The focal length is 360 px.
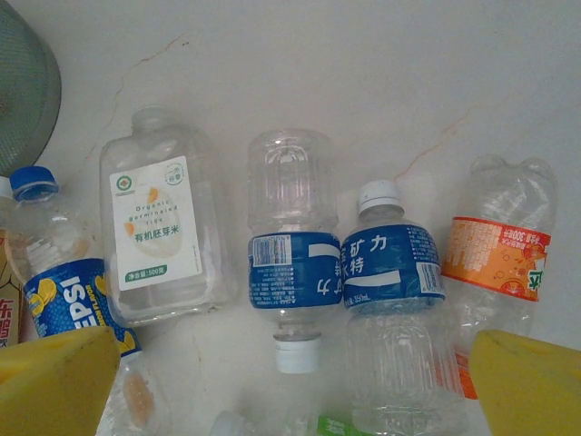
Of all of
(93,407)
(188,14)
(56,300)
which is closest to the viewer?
(93,407)

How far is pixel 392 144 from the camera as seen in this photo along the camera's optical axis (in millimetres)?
292

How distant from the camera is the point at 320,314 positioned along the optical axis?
229mm

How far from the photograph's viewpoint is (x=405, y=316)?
207 millimetres

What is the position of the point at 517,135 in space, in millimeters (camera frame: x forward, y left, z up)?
(280, -181, 65)

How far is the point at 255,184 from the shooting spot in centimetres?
24.9

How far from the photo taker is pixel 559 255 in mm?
258

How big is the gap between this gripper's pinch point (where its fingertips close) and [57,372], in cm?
5.3

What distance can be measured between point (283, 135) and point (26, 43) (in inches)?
10.31

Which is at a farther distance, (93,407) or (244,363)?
(244,363)

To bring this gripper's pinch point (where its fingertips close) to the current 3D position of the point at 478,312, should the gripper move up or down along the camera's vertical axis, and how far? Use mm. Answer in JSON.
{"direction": "down", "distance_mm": 24}

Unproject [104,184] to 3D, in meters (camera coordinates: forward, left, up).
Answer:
(0.260, 0.135, 0.024)

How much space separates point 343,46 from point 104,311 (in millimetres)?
289

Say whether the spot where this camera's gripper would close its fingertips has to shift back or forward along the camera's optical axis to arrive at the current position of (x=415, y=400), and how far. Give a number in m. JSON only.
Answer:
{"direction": "forward", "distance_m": 0.098}

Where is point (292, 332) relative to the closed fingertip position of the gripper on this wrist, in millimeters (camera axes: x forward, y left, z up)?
(139, -1, -41)

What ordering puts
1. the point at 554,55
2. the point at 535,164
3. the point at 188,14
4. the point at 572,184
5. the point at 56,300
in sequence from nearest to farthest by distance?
1. the point at 535,164
2. the point at 56,300
3. the point at 572,184
4. the point at 554,55
5. the point at 188,14

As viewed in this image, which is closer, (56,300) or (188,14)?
(56,300)

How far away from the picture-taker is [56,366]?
2.81 inches

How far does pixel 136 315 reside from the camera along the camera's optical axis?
239 mm

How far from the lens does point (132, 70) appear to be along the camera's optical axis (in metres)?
0.339

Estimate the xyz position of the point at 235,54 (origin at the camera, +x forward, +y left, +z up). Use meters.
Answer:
(0.328, 0.049, 0.151)

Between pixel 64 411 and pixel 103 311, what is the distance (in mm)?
194

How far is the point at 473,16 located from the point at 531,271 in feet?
0.743

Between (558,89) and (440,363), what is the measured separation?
241mm

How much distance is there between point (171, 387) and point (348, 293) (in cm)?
16.0

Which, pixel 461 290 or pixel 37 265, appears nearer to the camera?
pixel 461 290

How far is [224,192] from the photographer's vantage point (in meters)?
0.298
